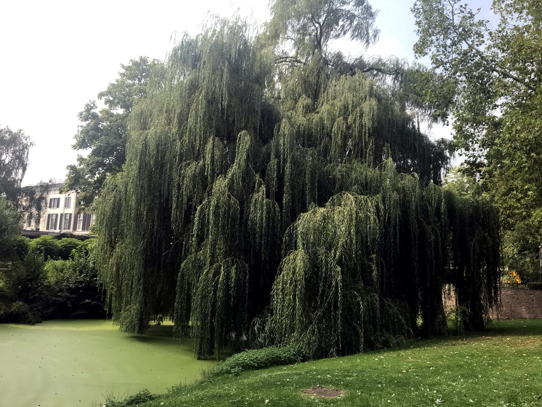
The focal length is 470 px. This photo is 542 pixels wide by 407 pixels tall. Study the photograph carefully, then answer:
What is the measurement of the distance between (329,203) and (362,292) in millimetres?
2745

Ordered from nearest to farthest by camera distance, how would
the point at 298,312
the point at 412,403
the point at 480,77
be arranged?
the point at 412,403 → the point at 298,312 → the point at 480,77

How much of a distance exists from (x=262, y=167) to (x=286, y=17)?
28.8 feet

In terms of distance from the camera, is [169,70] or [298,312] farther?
[169,70]

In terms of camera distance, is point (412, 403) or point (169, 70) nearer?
point (412, 403)

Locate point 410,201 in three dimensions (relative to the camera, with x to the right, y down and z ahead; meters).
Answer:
(4.31, -0.06, 14.33)

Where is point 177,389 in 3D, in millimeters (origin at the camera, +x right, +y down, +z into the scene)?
(-1800, 3574, 8961)

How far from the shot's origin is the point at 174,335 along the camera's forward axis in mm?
13805

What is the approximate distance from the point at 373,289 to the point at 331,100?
7.56m

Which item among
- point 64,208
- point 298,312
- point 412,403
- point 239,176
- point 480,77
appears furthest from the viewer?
point 64,208

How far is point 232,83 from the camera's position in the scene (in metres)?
15.1

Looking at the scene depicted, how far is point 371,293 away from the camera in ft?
40.5

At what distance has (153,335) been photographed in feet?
56.3

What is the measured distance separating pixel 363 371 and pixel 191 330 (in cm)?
548

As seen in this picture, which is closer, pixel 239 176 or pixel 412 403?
pixel 412 403

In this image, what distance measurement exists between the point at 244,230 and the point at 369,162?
5335 mm

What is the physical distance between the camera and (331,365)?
984 cm

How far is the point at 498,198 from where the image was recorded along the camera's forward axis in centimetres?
1767

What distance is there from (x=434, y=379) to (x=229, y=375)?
4182mm

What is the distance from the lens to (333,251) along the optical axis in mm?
12016

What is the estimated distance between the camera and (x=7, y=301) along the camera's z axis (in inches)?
803

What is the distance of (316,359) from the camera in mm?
11195

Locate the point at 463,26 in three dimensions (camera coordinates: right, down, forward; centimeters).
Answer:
(681, -624, 1645)
